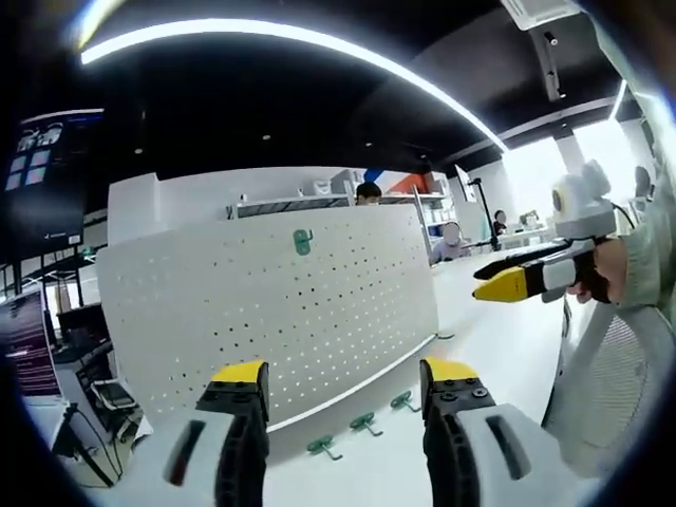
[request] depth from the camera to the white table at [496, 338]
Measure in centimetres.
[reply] 41.4 cm
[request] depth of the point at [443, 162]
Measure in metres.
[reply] 4.520 m
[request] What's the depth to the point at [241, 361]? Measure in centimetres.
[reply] 29.8 cm
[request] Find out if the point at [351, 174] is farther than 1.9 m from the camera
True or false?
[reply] True
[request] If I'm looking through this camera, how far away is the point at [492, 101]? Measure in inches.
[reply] 95.0 in
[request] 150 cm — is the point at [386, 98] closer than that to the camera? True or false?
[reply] False
